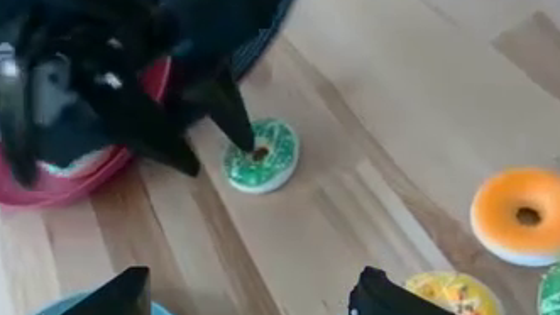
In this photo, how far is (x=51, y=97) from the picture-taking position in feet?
0.76

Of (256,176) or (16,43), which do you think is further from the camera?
(256,176)

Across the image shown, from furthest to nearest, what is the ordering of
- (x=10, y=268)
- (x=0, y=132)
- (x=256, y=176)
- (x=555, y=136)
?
(x=10, y=268) → (x=256, y=176) → (x=555, y=136) → (x=0, y=132)

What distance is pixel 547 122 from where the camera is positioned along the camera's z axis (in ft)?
0.99

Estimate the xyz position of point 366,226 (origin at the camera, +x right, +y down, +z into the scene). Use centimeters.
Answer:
(4.6, 3.8, 30.8)

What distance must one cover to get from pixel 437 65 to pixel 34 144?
23.5cm

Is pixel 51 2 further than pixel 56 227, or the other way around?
pixel 56 227

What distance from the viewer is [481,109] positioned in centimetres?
32.0

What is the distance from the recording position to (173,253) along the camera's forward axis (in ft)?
1.13

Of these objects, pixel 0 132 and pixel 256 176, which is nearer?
pixel 0 132

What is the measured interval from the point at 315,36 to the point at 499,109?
0.14 meters

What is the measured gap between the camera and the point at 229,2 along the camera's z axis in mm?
243

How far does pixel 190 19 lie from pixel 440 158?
0.513 feet

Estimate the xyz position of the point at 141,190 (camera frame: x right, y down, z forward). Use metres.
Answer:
(-0.099, 0.024, 0.382)

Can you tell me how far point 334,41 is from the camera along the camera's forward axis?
0.39 meters

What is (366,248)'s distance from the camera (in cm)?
30.2

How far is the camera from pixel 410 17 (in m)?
0.37

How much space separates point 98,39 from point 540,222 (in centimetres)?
22.4

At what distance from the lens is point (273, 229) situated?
0.33m

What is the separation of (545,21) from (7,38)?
0.29m

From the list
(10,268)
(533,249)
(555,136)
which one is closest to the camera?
(533,249)

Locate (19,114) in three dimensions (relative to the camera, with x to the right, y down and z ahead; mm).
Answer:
(-114, -19, 228)

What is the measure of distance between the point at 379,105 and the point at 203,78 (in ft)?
0.40
